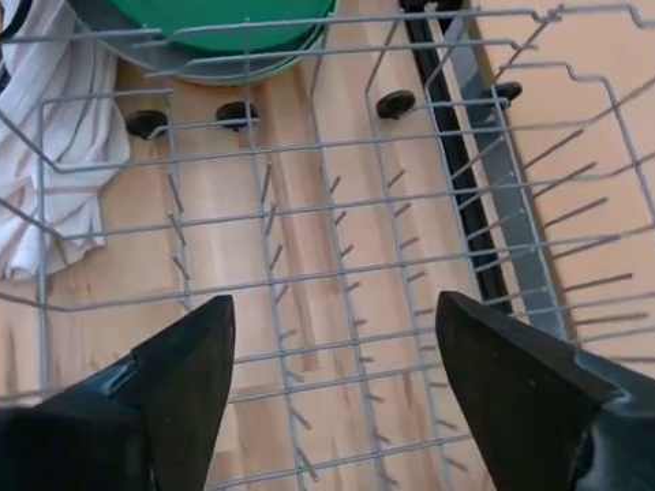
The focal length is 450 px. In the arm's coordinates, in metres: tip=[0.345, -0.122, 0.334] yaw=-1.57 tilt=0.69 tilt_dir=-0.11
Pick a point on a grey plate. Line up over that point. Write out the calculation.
Grey plate: at (164, 59)
Spot straight below the gripper: (272, 377)
Error right in the picture ≈ -0.115 m
Error up in the picture ≈ 0.291 m
Picture right, in the arm's axes = (cos(yaw), sin(yaw)) = (cos(-1.57), sin(-1.57)) = (0.001, -1.000)
Picture up, in the arm's axes = (-sin(yaw), cos(yaw)) = (1.000, 0.001)
Move = error right × picture right + error up × picture up = -0.115 × (0.001, -1.000) + 0.291 × (1.000, 0.001) = (0.291, 0.115) m
Target = tip + move = (0.345, -0.122) + (0.291, 0.115) = (0.636, -0.007) m
Length of the move = √(0.291² + 0.115²) = 0.313 m
Lined up before moving (within 0.02 m)? 0.313 ≥ 0.02, so no
